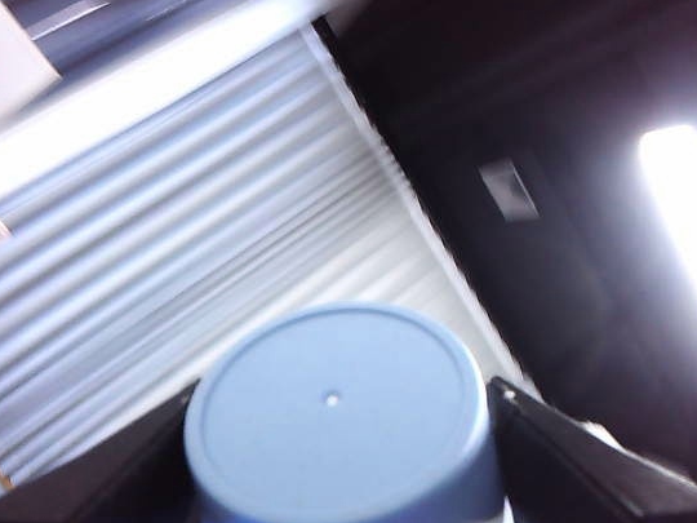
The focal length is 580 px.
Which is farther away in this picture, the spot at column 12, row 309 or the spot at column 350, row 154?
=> spot at column 350, row 154
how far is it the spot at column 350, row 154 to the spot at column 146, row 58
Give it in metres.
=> 0.93
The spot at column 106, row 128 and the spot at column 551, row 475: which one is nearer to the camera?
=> spot at column 551, row 475
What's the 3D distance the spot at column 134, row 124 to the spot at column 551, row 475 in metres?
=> 2.29
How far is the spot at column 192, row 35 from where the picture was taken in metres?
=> 2.17
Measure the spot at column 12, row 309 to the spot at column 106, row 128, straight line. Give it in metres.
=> 0.75
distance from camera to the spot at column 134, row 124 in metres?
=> 2.17
